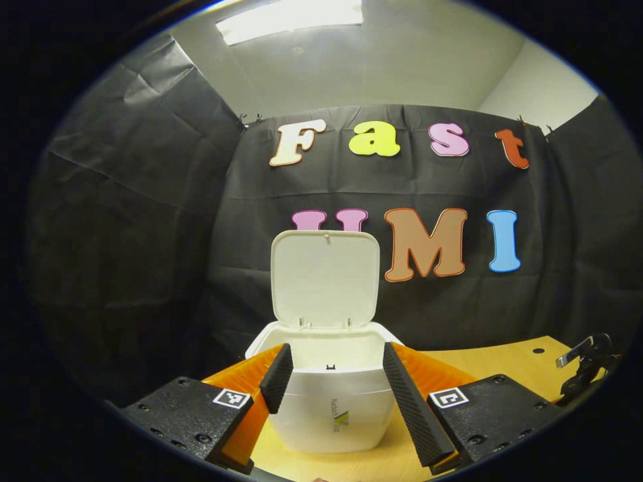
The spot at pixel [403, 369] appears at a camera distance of 0.094 meters.
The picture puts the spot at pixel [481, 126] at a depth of 0.649 meters.
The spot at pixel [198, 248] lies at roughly 0.776 meters from the camera.
